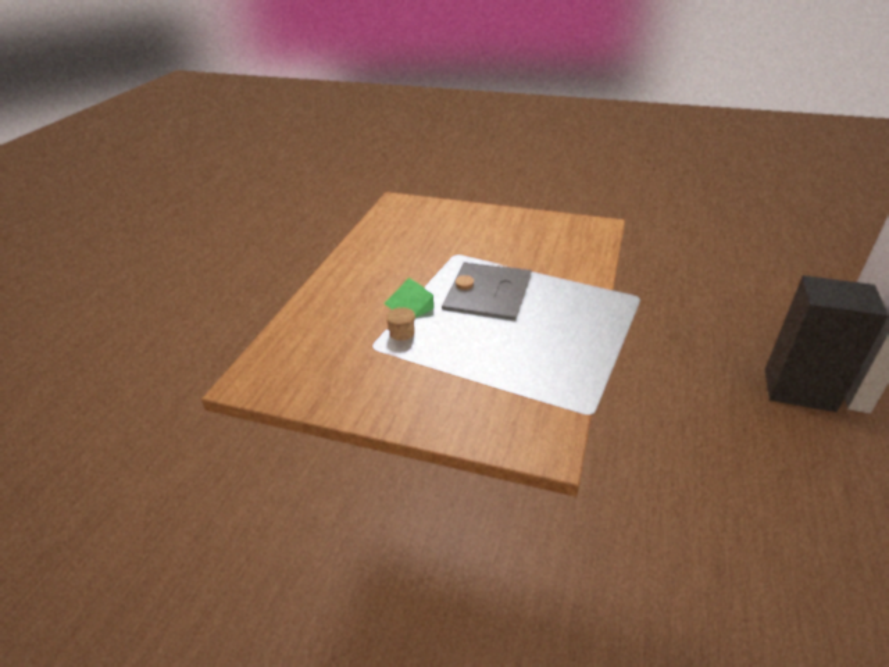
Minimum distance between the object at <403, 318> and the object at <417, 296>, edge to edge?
0.8 centimeters.
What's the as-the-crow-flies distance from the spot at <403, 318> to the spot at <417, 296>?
10.1 centimeters.
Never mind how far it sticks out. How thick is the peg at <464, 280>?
3.8 centimeters.
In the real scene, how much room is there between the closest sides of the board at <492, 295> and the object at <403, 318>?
7.7 centimeters.
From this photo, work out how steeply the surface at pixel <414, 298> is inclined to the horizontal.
26 deg.
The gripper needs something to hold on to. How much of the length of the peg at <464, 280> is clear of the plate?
1.1 centimeters.
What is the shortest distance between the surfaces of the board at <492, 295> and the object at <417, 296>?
1.1 centimeters.
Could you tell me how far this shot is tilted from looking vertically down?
52 deg.
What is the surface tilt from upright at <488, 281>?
90 deg.
